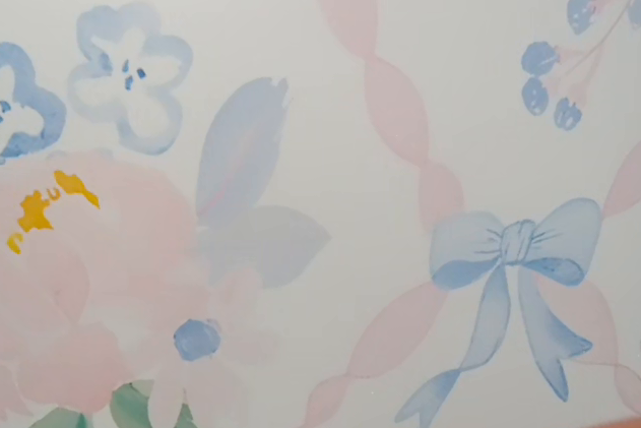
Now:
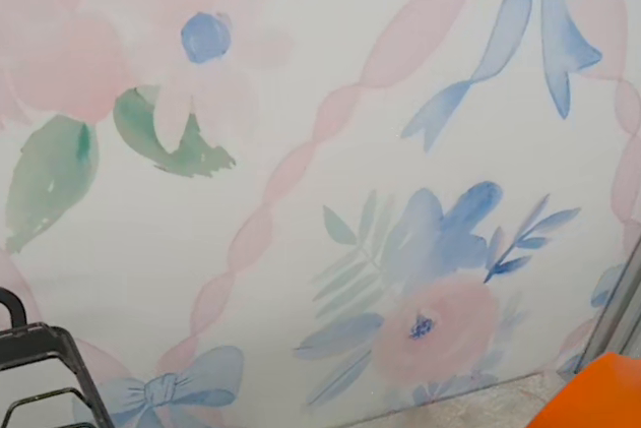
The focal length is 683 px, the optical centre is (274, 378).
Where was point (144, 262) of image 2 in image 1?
out of view
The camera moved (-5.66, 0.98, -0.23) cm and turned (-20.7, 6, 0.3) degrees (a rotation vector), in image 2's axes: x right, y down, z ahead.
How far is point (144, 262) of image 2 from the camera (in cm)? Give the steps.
In image 1: out of view, so can't triangulate
Estimated depth ≈ 48.2 cm
